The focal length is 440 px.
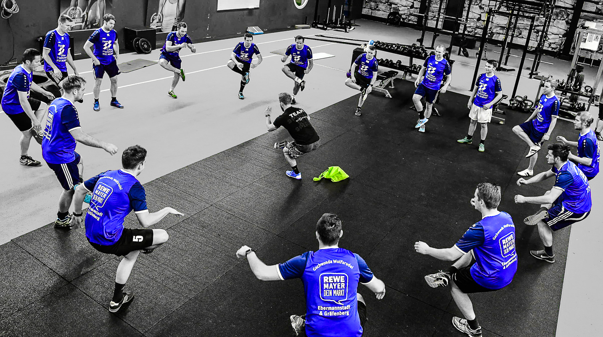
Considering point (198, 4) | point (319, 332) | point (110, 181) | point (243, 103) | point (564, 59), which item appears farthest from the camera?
point (564, 59)

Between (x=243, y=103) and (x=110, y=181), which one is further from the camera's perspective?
(x=243, y=103)

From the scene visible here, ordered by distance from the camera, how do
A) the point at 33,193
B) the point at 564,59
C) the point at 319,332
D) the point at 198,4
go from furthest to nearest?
the point at 564,59 → the point at 198,4 → the point at 33,193 → the point at 319,332

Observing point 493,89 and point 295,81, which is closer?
point 493,89

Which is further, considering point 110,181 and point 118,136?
point 118,136

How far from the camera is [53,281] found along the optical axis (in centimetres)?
443

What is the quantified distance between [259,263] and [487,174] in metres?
6.05

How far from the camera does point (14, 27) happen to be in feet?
34.1

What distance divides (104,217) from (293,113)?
11.7 ft

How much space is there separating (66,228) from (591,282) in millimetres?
6292

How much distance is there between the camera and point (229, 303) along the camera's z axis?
4.40 m

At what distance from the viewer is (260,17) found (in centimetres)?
1819

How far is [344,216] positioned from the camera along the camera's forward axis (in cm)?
618

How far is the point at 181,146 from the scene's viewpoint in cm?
780

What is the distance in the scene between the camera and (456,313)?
15.1 feet

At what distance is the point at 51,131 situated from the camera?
482cm

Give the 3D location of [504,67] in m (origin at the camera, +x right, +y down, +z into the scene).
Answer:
(7.07, -3.50, 15.41)

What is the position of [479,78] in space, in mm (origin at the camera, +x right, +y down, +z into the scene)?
(3455, -1754, 8617)

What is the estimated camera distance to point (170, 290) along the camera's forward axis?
4.49 m

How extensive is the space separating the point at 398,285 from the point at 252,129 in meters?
4.92

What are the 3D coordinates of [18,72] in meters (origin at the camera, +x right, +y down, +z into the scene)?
(-3.81, -1.29, 5.96)

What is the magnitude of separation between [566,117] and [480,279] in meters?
9.67

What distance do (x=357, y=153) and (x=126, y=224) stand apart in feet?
14.3
